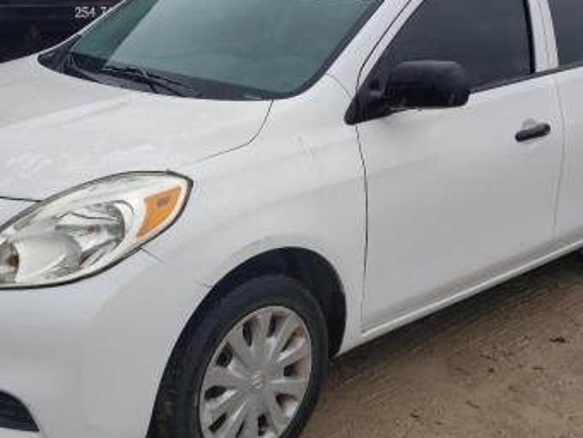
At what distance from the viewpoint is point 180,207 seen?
246cm

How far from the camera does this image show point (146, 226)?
2403mm

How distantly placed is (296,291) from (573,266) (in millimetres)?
2623

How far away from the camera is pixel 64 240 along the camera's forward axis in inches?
92.9

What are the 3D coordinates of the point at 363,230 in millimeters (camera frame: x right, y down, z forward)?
(227, 35, 2955)

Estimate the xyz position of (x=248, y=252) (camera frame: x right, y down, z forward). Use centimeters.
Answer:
(-12, 9, 257)

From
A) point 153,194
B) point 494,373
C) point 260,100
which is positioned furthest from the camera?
point 494,373

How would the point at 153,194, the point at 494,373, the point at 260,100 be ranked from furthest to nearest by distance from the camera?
the point at 494,373 > the point at 260,100 > the point at 153,194

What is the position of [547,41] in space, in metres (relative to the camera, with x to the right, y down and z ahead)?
(1.06, -0.73, 3.86)

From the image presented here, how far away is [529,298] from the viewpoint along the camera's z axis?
4.47m

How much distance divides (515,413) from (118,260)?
1.73 m

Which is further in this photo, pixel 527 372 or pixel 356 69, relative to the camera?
pixel 527 372

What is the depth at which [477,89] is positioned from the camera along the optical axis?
11.4 ft

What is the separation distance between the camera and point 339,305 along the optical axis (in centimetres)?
305

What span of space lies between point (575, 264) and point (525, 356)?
1.31 meters

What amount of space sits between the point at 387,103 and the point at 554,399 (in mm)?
1335

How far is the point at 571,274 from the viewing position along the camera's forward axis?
4.83 m

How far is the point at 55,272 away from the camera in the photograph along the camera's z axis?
91.2 inches

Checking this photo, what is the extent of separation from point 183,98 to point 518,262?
1.60m

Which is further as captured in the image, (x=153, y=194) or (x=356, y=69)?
(x=356, y=69)

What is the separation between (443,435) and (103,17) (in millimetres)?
2234

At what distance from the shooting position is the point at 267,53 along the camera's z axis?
126 inches
